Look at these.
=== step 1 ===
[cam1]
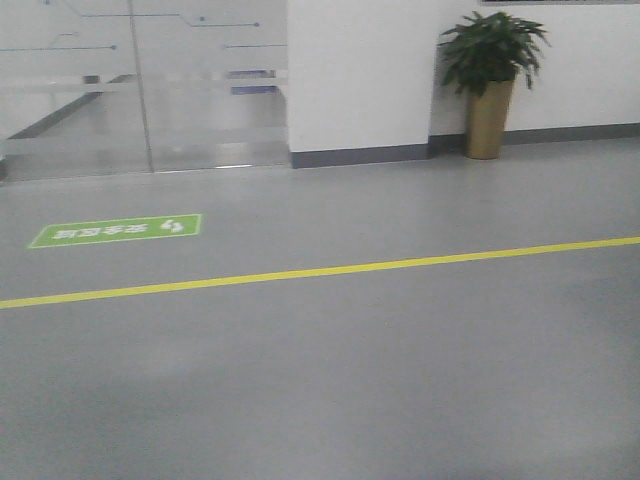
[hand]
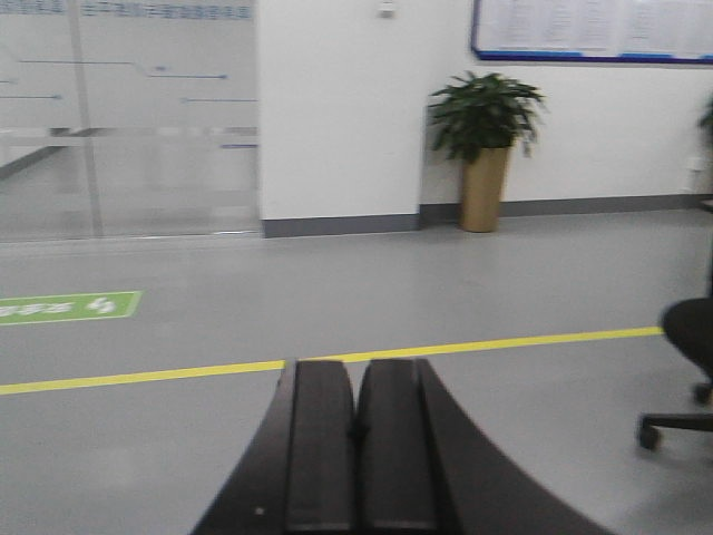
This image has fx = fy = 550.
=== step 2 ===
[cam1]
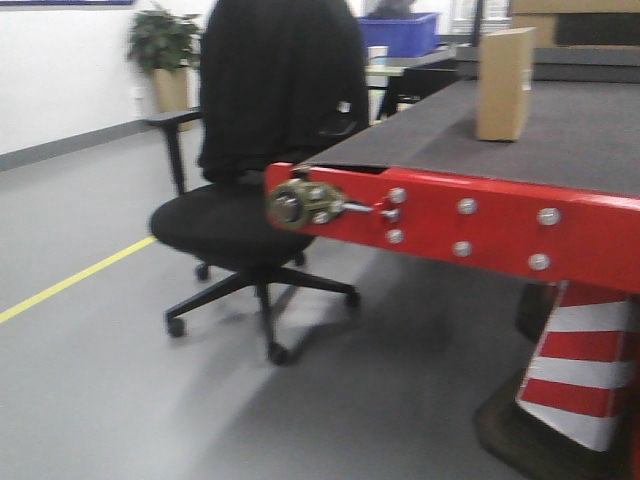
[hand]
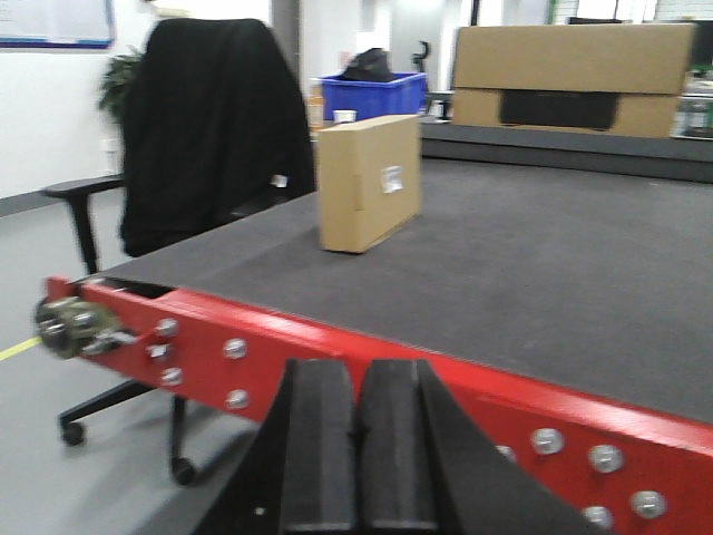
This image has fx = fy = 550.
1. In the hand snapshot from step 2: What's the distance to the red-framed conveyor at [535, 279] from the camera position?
2.0 ft.
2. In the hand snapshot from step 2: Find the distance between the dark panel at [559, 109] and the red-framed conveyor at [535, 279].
2.5 ft.
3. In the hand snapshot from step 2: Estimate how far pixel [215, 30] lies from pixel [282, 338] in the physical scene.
2.9 ft.
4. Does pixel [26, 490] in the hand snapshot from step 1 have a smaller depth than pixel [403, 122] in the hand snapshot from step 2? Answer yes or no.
No.
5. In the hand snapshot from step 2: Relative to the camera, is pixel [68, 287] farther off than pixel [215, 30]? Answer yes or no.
No.
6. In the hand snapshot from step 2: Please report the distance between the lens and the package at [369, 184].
2.2 ft.
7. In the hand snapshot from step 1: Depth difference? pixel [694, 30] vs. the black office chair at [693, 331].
7.7 ft.
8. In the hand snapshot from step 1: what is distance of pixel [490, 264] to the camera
9.1 ft.
